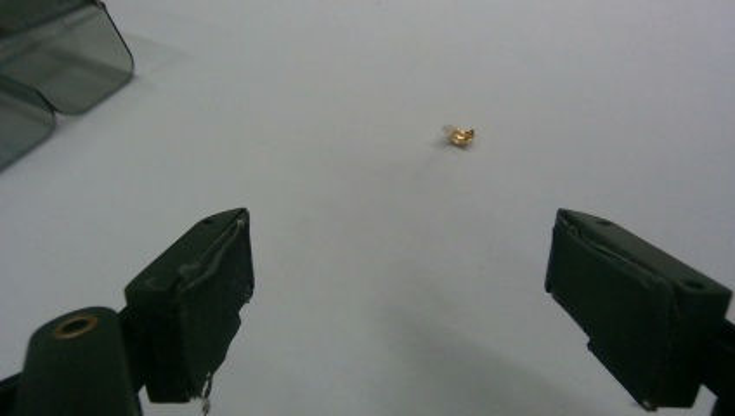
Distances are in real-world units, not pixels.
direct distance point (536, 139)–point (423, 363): 5 in
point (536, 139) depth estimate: 8 in
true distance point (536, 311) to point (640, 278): 3 in
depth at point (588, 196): 7 in
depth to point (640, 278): 3 in
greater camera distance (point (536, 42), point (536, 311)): point (536, 42)
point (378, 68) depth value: 10 in
